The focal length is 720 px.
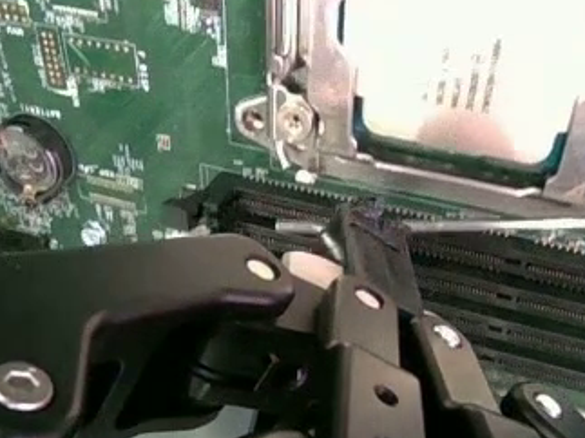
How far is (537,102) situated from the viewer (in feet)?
0.437

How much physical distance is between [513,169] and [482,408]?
5.8 cm

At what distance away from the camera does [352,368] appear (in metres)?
0.095

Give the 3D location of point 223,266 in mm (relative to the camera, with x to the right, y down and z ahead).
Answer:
(-10, 7, 108)

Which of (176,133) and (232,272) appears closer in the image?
(232,272)

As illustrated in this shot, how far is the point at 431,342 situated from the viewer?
120mm

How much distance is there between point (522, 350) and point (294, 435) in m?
0.099

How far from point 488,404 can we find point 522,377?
0.071m

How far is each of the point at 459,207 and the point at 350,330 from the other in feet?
0.204

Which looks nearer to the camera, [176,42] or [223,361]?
[223,361]

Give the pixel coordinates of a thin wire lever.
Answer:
(547, 219)

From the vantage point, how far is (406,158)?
0.503 ft

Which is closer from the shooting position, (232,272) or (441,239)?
(232,272)

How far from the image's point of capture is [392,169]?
0.154m

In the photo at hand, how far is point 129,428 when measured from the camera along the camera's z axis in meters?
0.101

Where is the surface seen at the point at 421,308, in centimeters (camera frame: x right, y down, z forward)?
(2.4, 1.6, 13.0)

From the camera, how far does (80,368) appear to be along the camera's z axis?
3.02 inches

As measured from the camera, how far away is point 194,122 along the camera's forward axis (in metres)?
0.174
